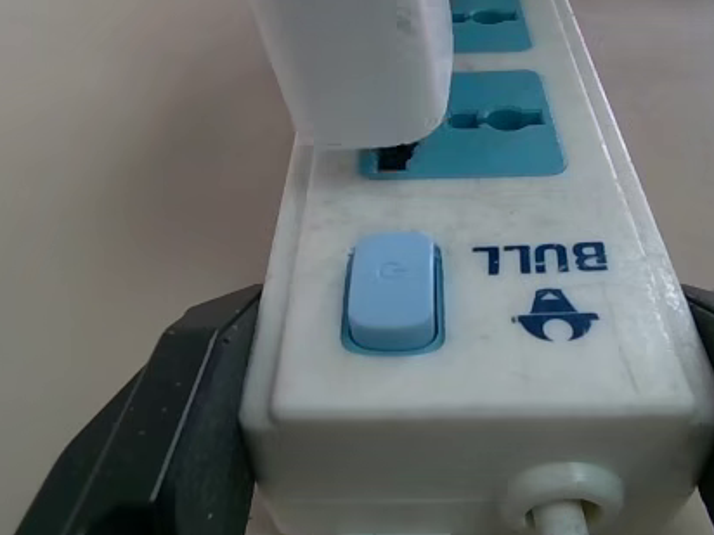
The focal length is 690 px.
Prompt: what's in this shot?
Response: A white power strip with blue outlets and a blue switch sits between black gripper fingers, with something white plugged in or resting at one outlet.

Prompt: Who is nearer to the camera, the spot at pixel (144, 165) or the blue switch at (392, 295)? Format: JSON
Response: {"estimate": "blue switch at (392, 295)"}

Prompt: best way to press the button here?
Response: Push straight down on one end of it with a closed fingertip, gently, while keeping the strip from sliding.

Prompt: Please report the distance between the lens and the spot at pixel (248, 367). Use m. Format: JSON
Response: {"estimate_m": 0.087}

